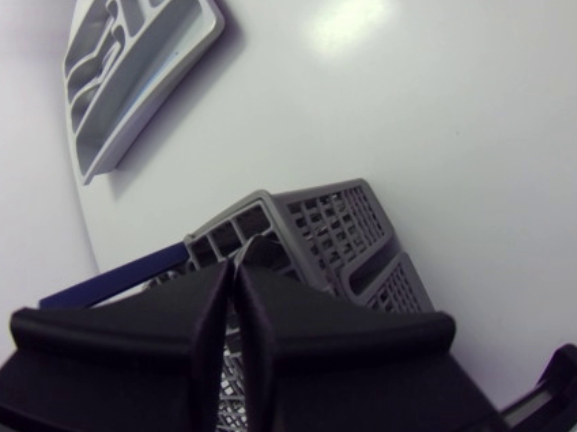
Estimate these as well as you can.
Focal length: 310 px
Query: between the dark blue handle at (116,280) and the surface at (259,156) which is further from camera
Result: The surface at (259,156).
Query: which is deeper the surface at (380,105) or the grey drawer organizer at (204,40)
Result: The grey drawer organizer at (204,40).
Query: State how much farther from the camera the surface at (22,59) is than the surface at (339,2). (Unit: cm)
Result: Around 35 cm.
Query: is the camera less than 16 cm away from the surface at (200,192)
Reply YES or NO.
Result: NO.
Query: distance from camera to the surface at (396,114) in cm?
Result: Around 20 cm.
Query: From where this photo was taken, how far away is the surface at (215,12) in cm?
Result: Around 23 cm.
